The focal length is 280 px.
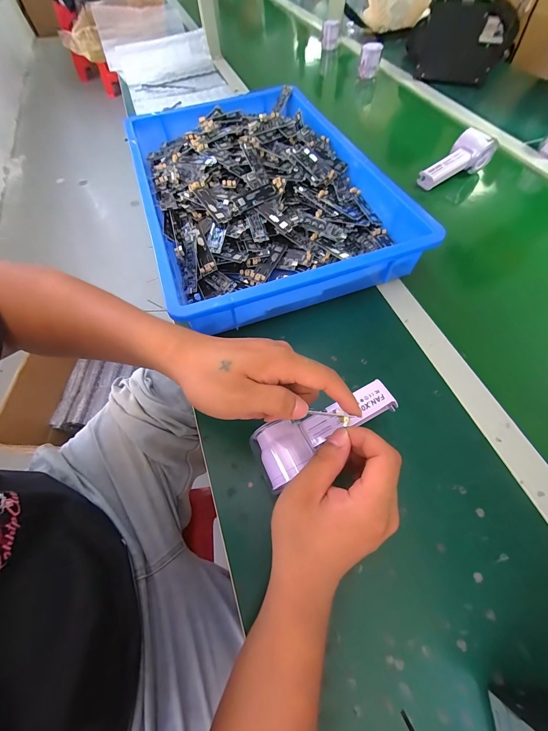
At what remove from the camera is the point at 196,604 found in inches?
14.89

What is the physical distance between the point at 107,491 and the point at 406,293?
524mm

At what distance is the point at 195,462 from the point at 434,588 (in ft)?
1.197

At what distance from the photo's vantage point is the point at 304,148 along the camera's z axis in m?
0.502

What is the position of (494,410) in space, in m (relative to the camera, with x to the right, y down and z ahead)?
(0.253, 0.052, 0.323)

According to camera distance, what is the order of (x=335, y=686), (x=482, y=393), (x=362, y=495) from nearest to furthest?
(x=362, y=495) → (x=335, y=686) → (x=482, y=393)

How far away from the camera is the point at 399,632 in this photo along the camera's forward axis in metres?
0.237

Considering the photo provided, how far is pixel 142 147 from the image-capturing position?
2.052ft

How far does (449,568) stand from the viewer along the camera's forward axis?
0.257m

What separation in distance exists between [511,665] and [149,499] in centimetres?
41.6

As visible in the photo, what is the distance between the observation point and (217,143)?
511 millimetres

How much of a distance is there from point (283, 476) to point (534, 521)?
0.803 ft

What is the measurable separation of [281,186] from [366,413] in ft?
1.289

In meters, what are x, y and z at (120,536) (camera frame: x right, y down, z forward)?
(-0.198, 0.221, 0.364)

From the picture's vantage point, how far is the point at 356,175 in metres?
0.486

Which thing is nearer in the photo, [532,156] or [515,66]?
[532,156]

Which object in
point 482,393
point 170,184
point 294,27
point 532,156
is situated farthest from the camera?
point 294,27

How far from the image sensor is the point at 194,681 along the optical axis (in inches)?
13.06

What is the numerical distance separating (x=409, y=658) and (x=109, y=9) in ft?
5.247

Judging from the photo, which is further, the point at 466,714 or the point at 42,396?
the point at 42,396

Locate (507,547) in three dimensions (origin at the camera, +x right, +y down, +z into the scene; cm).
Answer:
(21.7, 16.9, 26.1)

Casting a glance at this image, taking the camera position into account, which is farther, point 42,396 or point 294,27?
point 294,27

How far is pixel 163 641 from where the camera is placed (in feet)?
1.139
